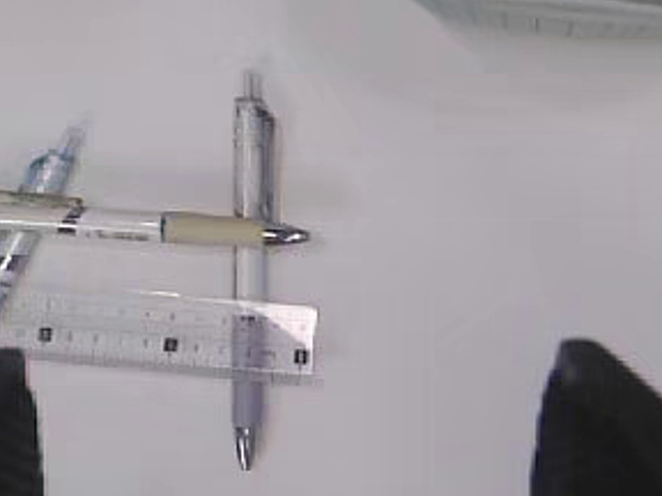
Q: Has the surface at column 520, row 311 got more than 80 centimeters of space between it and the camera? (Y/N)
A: N
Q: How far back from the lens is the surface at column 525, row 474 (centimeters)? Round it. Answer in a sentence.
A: The surface at column 525, row 474 has a depth from the camera of 42 centimeters.
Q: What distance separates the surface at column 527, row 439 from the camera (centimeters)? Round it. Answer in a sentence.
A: From where the picture was taken, the surface at column 527, row 439 is about 42 centimeters away.
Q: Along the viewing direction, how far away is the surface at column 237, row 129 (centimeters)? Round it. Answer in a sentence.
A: From where the picture was taken, the surface at column 237, row 129 is about 43 centimeters away.
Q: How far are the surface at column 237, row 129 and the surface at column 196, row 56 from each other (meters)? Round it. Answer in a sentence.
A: The straight-line distance between the surface at column 237, row 129 and the surface at column 196, row 56 is 0.04 meters.
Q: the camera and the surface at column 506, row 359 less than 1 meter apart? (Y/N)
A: Y
